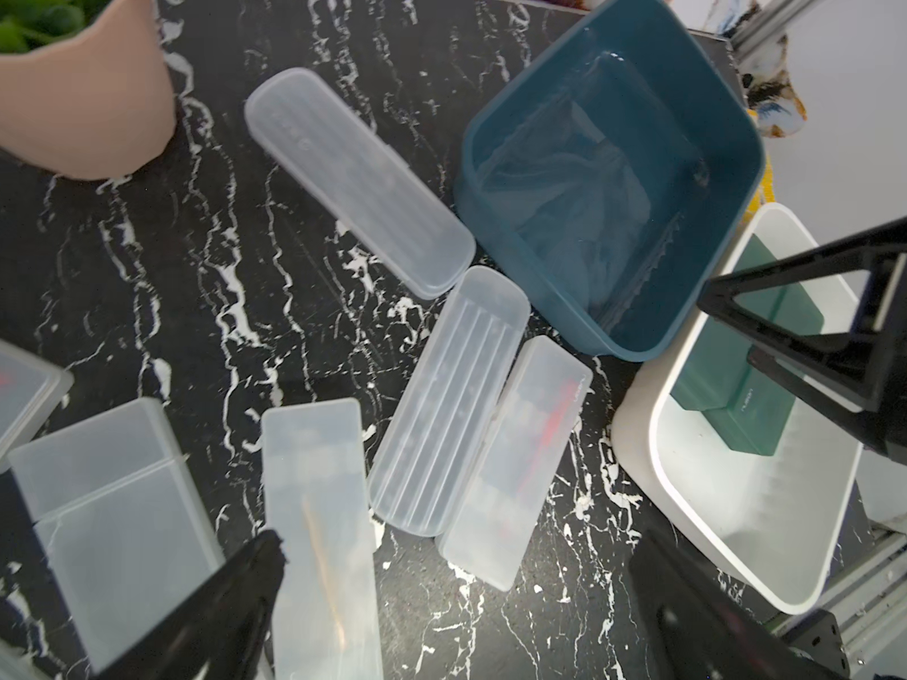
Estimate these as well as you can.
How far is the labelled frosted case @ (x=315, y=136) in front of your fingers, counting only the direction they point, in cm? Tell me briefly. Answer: Around 29.2 centimeters forward.
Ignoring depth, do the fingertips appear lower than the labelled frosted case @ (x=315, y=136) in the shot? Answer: Yes.
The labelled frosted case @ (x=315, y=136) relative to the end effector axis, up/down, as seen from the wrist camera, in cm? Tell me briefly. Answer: Looks like 8.1 centimeters up.
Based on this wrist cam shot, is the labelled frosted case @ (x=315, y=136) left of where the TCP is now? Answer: yes
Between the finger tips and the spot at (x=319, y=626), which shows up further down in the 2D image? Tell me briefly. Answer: In the 2D image, the spot at (x=319, y=626) appears further down.
